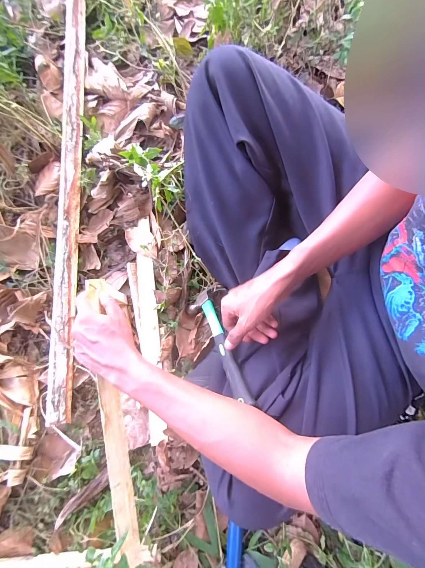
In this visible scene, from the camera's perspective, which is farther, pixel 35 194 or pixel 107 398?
pixel 35 194

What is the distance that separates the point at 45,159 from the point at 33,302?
33.3 cm

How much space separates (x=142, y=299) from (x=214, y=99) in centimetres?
36.3

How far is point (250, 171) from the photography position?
426 millimetres

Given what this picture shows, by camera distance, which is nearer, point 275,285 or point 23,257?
point 275,285

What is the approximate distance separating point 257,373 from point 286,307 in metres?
0.12

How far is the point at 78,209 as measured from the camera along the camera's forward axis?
59.3cm

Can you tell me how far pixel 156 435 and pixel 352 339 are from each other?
1.244 ft

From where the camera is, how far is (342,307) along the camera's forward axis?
432 millimetres

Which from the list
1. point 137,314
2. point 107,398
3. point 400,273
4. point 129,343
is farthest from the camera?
point 137,314

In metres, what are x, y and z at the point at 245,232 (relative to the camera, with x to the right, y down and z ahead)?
(0.058, -0.087, 0.473)

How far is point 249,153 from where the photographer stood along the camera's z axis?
1.321ft

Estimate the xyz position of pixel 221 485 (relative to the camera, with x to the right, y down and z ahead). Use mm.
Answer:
(12, 255, 334)

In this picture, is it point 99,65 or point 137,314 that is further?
point 99,65

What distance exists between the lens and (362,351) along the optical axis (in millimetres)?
400

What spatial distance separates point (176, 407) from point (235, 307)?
15.4cm

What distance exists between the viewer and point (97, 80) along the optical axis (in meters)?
0.65

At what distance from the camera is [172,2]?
2.282 feet

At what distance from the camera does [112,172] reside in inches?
22.37

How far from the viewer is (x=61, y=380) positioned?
52.2 centimetres

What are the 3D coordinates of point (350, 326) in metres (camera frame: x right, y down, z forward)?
(0.213, 0.067, 0.419)

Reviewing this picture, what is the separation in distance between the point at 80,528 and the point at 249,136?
0.70m

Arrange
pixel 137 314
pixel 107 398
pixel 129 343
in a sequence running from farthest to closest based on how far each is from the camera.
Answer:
pixel 137 314
pixel 107 398
pixel 129 343
